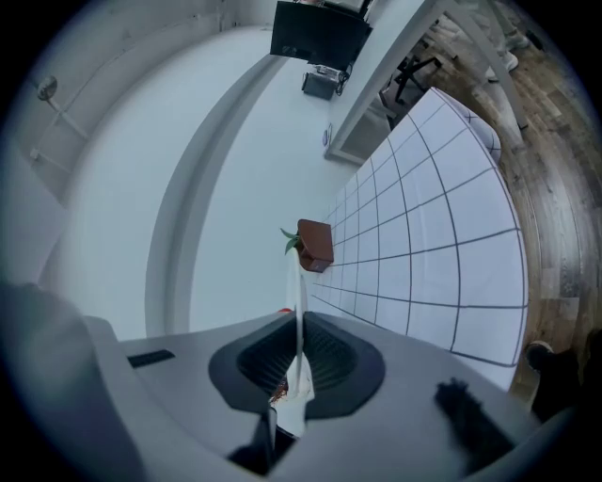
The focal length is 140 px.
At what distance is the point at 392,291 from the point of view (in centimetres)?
19.2

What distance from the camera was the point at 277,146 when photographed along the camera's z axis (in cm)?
76.2

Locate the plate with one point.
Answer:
[298, 302]

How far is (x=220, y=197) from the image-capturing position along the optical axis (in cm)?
65.3

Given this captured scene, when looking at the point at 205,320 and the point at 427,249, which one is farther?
the point at 205,320

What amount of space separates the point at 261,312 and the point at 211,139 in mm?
987

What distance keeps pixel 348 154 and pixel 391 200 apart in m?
0.751

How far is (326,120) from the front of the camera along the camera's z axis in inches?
34.87

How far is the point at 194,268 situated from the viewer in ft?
1.915

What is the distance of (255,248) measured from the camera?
0.665 meters

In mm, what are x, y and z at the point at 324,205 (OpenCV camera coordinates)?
(119, -198, 777)

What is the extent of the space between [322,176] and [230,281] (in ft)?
2.476

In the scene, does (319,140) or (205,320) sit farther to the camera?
(319,140)

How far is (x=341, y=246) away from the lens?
0.402 meters

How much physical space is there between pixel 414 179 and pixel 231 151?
88.8cm

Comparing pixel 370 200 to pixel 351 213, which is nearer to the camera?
pixel 370 200

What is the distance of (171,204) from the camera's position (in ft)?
1.599

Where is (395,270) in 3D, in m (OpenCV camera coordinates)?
(0.145, 0.046, 0.197)
